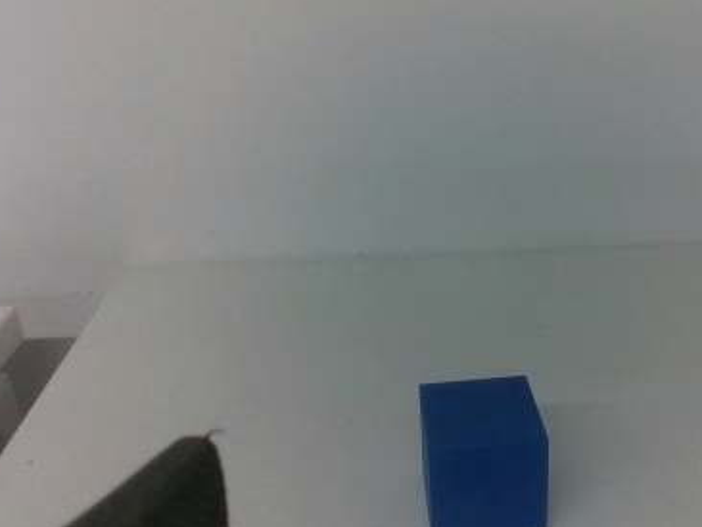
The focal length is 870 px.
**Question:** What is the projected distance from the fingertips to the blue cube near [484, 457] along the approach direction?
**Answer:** The forward offset of the blue cube near [484, 457] from the gripper's fingertips along the approach axis is 20.0 centimetres.

